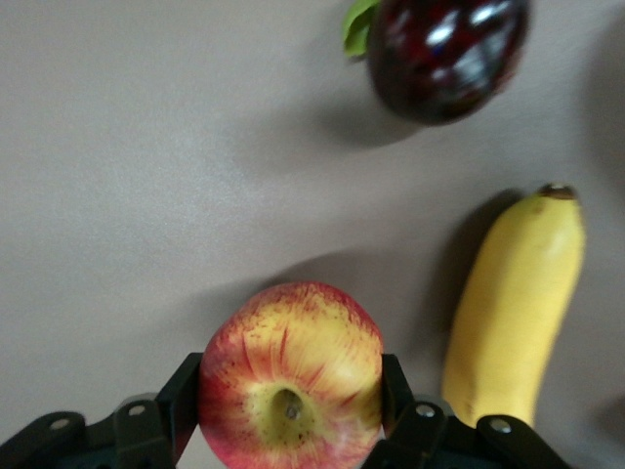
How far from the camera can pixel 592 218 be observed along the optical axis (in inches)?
7.29

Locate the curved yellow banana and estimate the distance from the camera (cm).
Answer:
(518, 312), 15.7 cm

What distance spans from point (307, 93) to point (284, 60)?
18 mm

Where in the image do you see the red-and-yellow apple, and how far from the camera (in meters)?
(293,342), 0.122 meters

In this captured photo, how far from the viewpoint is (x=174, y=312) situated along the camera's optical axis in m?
0.199

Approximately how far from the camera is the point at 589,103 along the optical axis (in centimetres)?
17.4

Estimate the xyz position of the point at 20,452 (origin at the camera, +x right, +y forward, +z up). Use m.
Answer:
(-0.072, 0.092, -0.052)

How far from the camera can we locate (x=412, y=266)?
0.630 ft

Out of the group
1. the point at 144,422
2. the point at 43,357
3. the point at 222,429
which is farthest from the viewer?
the point at 43,357

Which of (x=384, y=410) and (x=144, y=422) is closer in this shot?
(x=144, y=422)

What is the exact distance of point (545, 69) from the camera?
0.171 metres

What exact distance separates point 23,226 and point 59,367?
80 millimetres

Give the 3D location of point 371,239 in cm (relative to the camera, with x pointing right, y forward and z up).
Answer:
(2.8, 18.9, -0.1)

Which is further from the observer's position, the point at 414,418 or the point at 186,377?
the point at 186,377

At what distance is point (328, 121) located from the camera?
17.8 cm

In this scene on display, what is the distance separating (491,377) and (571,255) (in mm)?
61

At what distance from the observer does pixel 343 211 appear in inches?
7.35

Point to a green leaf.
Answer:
(358, 29)

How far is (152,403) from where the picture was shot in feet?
0.381

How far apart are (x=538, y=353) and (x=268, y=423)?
11.7 cm
